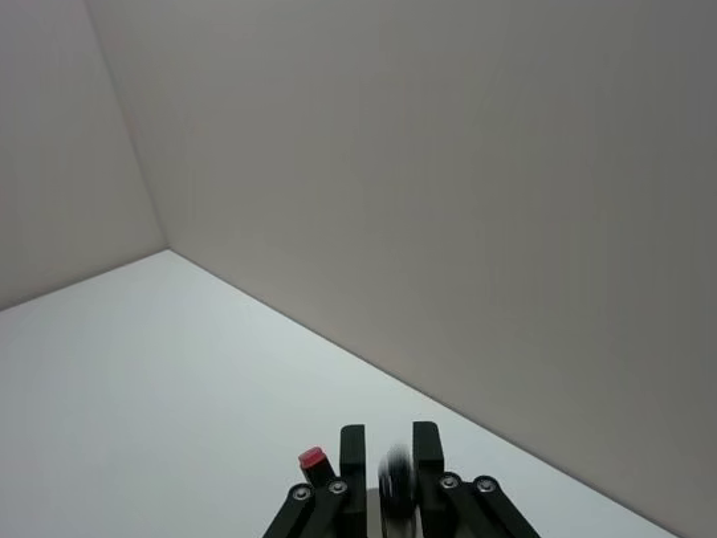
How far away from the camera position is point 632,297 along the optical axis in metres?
0.307

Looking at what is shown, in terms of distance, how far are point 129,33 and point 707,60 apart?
657 millimetres

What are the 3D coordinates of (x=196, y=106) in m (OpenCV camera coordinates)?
(-0.187, -0.188, 0.616)

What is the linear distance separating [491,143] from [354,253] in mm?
198

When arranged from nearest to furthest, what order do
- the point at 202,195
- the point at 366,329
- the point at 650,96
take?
the point at 650,96 → the point at 366,329 → the point at 202,195

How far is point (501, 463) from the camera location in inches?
16.36

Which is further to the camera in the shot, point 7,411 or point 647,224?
point 7,411

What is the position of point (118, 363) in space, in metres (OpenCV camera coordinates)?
(-0.284, 0.113, 0.622)

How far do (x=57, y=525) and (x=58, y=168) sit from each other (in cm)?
52.1

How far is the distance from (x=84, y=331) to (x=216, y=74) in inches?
15.14

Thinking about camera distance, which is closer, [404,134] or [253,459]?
[404,134]

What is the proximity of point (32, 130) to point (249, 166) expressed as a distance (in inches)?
14.29

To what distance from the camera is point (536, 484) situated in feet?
1.290

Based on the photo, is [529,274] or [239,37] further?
[239,37]

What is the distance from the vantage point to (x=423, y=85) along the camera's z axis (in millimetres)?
369

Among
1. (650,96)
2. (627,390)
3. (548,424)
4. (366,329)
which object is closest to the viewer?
(650,96)

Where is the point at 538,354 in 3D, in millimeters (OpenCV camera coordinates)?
(134, 64, 381)

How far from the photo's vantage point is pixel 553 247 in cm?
33.8

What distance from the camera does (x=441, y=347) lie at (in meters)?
0.462

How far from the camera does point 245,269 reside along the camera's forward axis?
70.0 cm

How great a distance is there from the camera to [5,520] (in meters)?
0.440

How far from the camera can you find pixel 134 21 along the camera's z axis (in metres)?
0.648

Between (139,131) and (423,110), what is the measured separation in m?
0.555
